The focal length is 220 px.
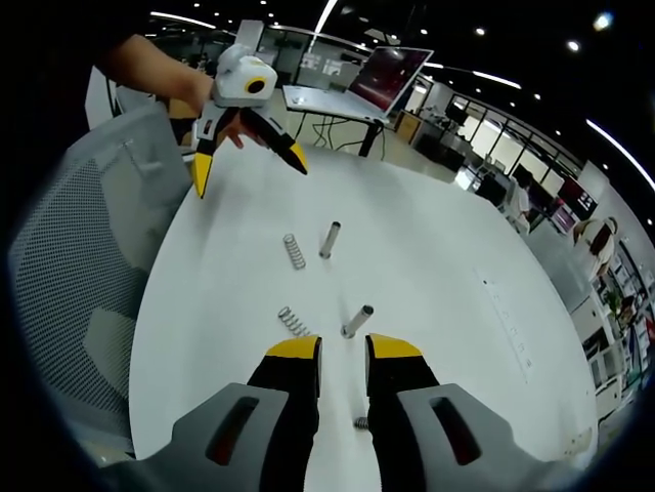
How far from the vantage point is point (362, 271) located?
30.5cm

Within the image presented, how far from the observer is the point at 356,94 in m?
0.603

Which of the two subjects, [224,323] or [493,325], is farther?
[493,325]

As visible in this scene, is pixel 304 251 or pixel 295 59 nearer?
pixel 304 251

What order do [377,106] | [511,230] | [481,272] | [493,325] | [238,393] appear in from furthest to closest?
[511,230] → [377,106] → [481,272] → [493,325] → [238,393]

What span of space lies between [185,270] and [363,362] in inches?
9.11

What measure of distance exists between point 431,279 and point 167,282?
386 millimetres

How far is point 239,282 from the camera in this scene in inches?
9.05

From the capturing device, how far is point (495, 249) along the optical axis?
530 millimetres

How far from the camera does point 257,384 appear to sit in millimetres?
62

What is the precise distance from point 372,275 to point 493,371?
26.5 cm

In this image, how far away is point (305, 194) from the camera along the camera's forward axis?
0.401 m

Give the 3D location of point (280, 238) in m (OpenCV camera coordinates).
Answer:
(-0.080, -0.004, 0.301)

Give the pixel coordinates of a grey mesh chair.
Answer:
(92,287)

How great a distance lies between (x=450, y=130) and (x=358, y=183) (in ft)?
16.952

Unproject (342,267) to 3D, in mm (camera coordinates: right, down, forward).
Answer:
(7, 36, 299)

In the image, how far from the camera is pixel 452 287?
0.340m

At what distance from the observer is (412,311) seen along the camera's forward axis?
0.279 metres
